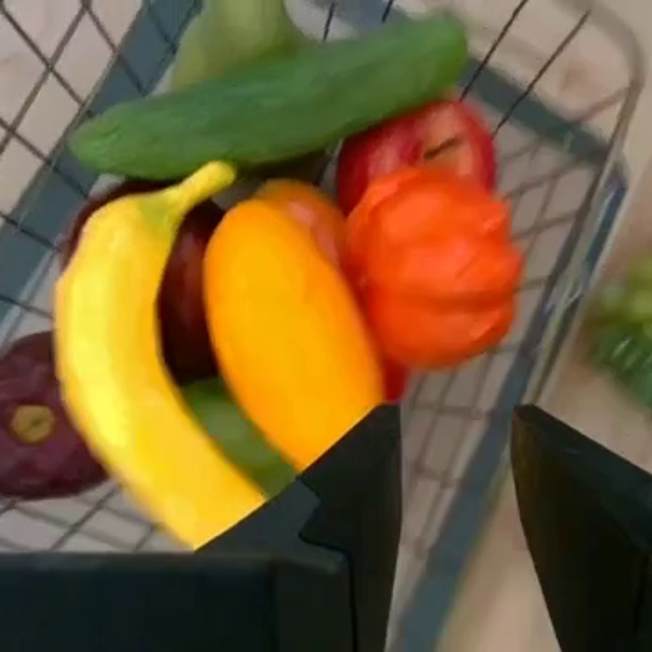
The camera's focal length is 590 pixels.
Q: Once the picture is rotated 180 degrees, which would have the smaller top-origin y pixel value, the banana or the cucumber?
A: the banana
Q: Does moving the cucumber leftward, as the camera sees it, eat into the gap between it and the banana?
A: yes
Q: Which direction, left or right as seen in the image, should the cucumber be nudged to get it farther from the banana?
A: right
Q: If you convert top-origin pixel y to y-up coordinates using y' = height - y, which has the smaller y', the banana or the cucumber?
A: the banana
